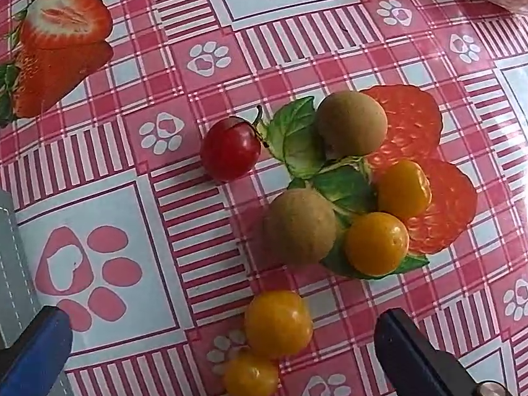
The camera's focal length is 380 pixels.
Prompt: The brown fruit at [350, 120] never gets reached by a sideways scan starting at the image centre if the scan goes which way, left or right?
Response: left

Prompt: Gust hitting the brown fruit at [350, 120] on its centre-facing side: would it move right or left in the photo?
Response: right

